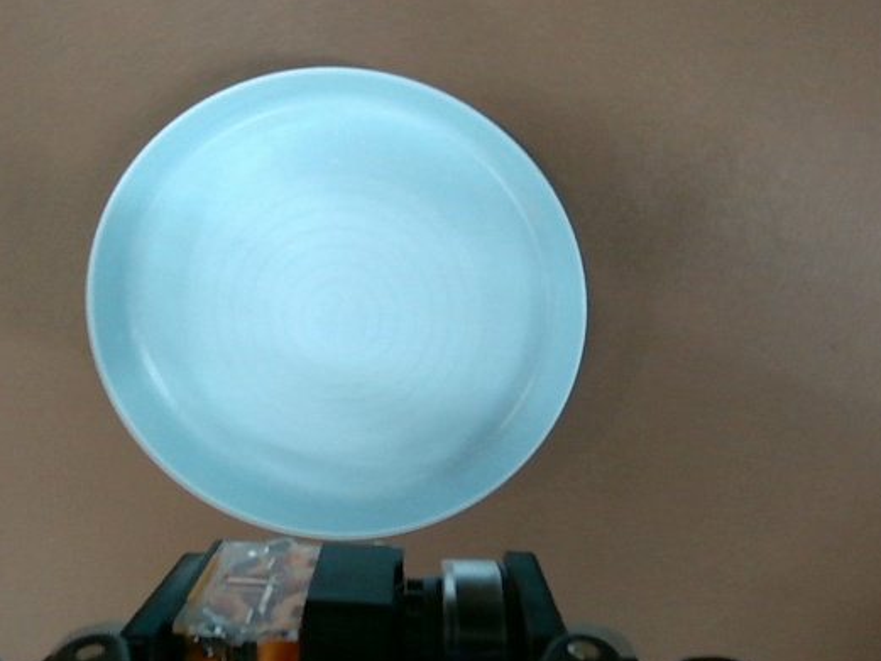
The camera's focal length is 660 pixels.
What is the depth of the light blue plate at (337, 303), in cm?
24.4
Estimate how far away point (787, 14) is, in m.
0.224
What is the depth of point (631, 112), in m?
0.235
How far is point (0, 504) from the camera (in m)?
0.295
